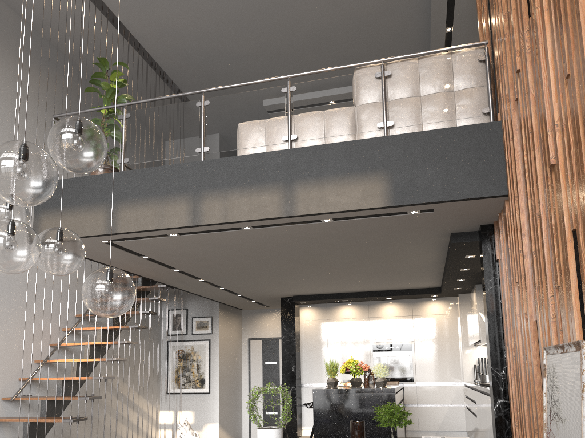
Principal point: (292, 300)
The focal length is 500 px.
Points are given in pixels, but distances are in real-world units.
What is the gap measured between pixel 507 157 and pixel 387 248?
1845mm

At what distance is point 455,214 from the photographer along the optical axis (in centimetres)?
426

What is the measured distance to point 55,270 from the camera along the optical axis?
2379mm

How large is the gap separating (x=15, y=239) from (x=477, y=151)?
3294 mm

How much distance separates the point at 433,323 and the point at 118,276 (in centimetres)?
689

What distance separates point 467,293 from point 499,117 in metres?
4.39

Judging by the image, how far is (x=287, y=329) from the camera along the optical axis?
8664 millimetres

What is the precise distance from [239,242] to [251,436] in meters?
5.98

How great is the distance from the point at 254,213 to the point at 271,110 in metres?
0.99

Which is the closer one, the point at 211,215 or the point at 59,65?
the point at 211,215

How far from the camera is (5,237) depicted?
205 centimetres

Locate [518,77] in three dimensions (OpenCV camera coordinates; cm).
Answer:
(145, -143, 321)

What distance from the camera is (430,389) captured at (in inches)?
325

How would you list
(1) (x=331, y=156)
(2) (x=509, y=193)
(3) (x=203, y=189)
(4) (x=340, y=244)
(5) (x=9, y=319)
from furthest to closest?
(5) (x=9, y=319) > (4) (x=340, y=244) > (3) (x=203, y=189) > (1) (x=331, y=156) > (2) (x=509, y=193)

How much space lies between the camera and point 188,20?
6574 mm

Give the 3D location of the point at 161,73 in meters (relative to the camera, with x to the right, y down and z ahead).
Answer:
(-2.01, -3.51, 7.71)

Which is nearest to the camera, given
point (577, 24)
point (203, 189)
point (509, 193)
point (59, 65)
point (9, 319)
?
point (577, 24)

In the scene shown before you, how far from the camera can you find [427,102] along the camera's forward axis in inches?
162

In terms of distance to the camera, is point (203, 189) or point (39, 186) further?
point (203, 189)

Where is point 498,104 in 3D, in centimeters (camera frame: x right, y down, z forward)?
(166, -158, 403)

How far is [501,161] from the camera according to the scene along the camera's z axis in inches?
151

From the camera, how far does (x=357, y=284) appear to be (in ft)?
25.0
